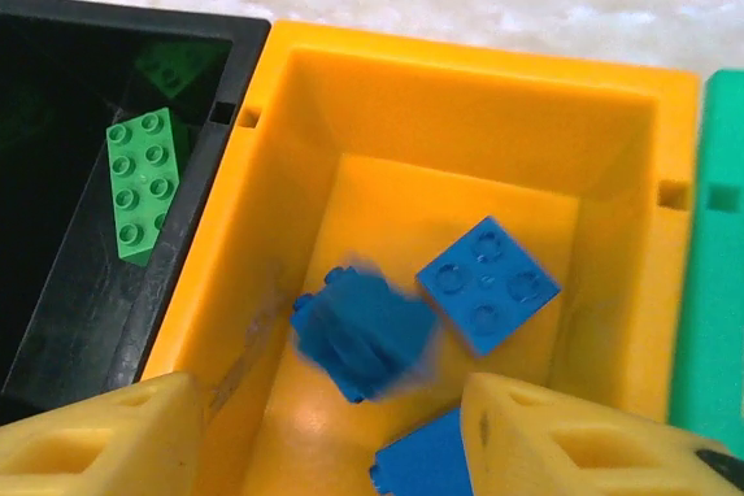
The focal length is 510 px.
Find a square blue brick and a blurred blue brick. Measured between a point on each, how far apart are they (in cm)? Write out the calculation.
Square blue brick: pixel (487, 285), depth: about 15.7 cm
Blurred blue brick: pixel (364, 331), depth: about 16.4 cm
Difference in the image plane: about 4.1 cm
Depth difference = 16.4 - 15.7 = 0.7 cm
Straight-line distance = sqrt(difference in the image plane^2 + depth difference^2) = sqrt(4.1^2 + 0.7^2) = 4.2 cm
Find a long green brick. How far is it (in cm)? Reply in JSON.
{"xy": [144, 185], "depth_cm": 21.9}
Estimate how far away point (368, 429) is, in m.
0.188
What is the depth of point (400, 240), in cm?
20.7
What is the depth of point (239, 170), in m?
0.147
